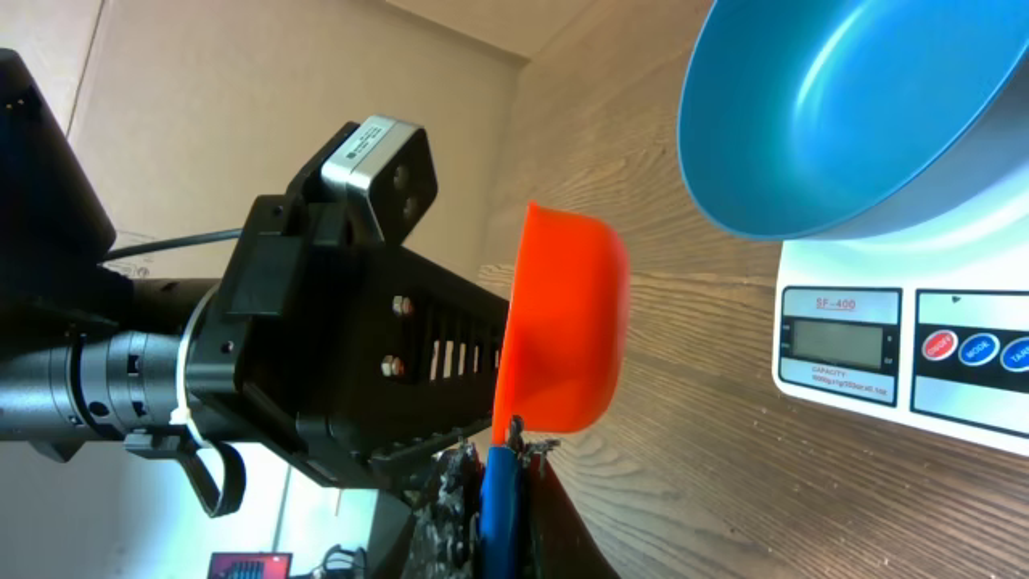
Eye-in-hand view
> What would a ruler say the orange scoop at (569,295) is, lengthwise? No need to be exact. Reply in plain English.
The estimate for the length of the orange scoop at (569,295) is 5 cm.
